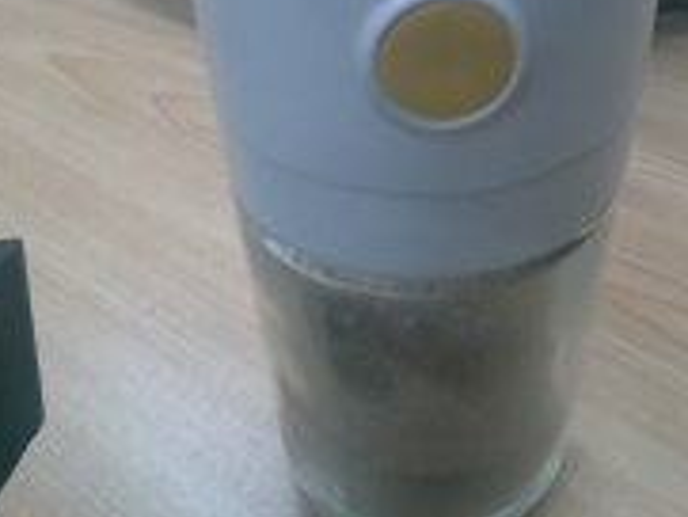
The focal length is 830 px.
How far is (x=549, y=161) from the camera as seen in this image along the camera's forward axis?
3.73 inches

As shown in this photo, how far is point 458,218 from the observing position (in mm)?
97

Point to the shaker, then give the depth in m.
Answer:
(431, 138), 0.089 m

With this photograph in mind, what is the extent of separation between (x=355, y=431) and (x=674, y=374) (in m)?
0.09

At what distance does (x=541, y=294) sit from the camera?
4.43 inches

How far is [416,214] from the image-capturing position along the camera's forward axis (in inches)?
3.81

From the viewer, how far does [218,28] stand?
93 millimetres

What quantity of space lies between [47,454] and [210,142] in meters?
0.12

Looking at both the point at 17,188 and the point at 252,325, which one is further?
the point at 17,188

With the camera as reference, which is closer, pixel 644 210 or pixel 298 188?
pixel 298 188

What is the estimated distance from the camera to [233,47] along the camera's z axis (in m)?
0.09

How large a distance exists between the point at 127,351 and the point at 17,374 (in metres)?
0.12

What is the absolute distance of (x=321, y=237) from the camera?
0.10m

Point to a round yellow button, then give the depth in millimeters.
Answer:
(450, 58), 82 millimeters

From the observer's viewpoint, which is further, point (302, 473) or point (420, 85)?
point (302, 473)

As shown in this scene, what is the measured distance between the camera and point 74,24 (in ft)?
1.08

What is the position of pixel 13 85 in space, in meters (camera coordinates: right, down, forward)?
(-0.120, -0.063, 0.299)

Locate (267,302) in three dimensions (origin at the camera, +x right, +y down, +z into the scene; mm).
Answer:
(-11, 6, 126)

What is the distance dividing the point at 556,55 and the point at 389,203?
2.5 centimetres
